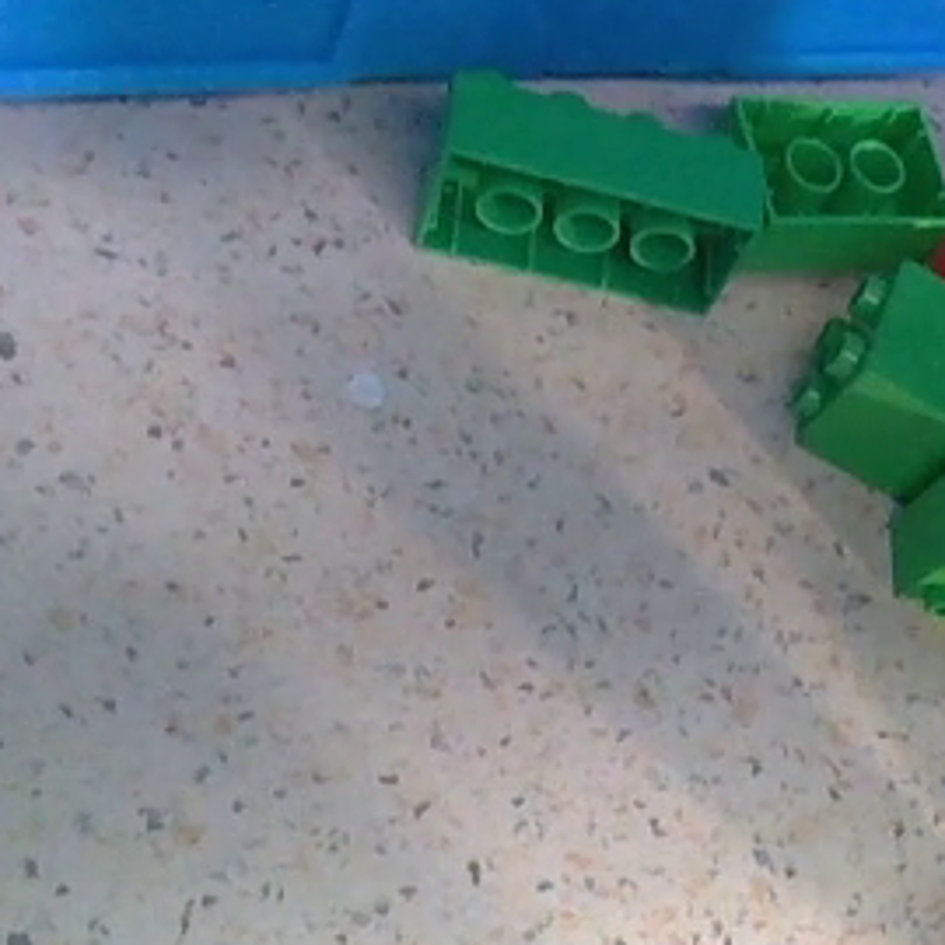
Input: If a robot misplaced the green brick at pixel <922, 383> onto the green lego at pixel <610, 201>'s location, which direction in the image fixes it, right or left? Return JSON.
Output: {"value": "right"}
Input: Does the green brick at pixel <922, 383> sit sideways between the green lego at pixel <610, 201> and the image's left edge? Return JSON.
Output: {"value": "no"}
Input: If this photo were turned upside down, which would then appear higher in it: the green brick at pixel <922, 383> or the green lego at pixel <610, 201>? Return JSON.
Output: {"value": "the green brick"}
